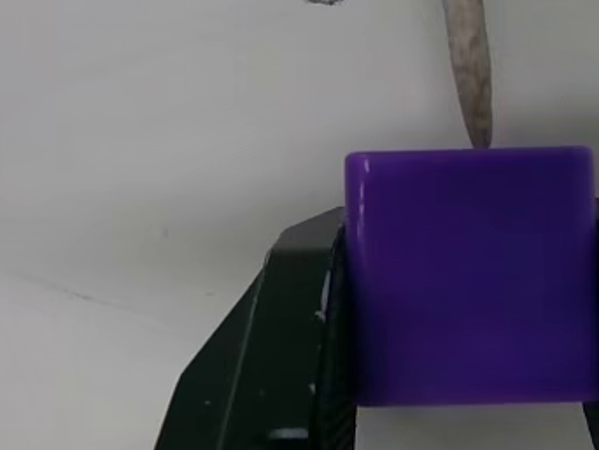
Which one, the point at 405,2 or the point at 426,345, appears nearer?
the point at 426,345

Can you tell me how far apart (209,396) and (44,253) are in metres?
0.053

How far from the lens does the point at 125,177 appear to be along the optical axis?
4.21 inches

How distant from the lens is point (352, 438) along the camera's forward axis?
0.268 feet

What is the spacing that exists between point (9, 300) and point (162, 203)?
0.087ft

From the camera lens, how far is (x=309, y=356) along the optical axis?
65 millimetres

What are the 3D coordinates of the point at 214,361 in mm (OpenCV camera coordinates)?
(-8, 13, 69)

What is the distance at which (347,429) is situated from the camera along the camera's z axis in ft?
0.253

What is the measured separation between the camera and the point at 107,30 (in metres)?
0.108

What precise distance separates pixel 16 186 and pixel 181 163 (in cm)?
2.5

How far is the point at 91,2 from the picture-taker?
4.27 inches

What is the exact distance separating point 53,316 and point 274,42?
0.052 metres

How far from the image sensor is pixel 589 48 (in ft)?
0.319

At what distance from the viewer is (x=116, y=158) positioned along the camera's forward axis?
4.22 inches

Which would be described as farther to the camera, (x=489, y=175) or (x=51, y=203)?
(x=51, y=203)

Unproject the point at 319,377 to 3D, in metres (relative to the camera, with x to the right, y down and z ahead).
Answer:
(0.002, 0.014, 0.064)

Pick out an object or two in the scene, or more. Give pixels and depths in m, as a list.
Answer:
- purple block (472, 272): 0.075 m
